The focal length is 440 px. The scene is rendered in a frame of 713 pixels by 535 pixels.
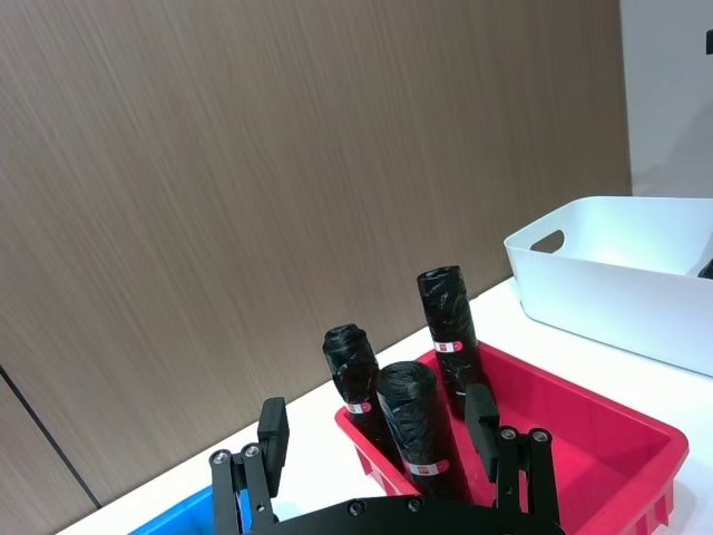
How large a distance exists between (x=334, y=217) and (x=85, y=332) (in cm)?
31.9

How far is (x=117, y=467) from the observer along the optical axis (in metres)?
0.510

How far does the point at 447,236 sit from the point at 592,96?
37.6cm

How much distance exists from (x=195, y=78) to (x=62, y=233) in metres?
0.217

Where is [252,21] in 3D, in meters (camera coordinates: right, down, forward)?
(-0.121, -0.274, 0.497)

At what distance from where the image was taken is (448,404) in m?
0.487

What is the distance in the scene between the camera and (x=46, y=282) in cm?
45.2

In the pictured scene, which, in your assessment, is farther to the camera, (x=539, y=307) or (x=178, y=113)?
(x=539, y=307)

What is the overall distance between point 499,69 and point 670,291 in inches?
16.25

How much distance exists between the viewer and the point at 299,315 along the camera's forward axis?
0.586 metres

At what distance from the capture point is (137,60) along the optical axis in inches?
17.98

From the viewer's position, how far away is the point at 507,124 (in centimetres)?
68.3

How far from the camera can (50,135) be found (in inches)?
17.14

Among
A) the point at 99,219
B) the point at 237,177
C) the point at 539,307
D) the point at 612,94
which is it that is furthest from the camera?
the point at 612,94

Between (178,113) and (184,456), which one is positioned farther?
(184,456)

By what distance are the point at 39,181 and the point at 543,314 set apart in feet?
1.978

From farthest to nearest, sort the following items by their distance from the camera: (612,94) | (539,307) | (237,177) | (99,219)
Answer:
(612,94), (539,307), (237,177), (99,219)

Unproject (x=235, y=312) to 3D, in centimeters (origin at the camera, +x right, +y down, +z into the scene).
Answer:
(-15.3, 6.4, 54.6)

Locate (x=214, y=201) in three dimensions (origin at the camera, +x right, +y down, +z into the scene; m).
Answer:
(-0.169, -0.070, 0.514)

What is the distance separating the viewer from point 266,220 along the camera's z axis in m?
0.545

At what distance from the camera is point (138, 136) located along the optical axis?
469 millimetres

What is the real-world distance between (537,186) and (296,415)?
0.529 m

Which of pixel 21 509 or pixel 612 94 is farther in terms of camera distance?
pixel 612 94
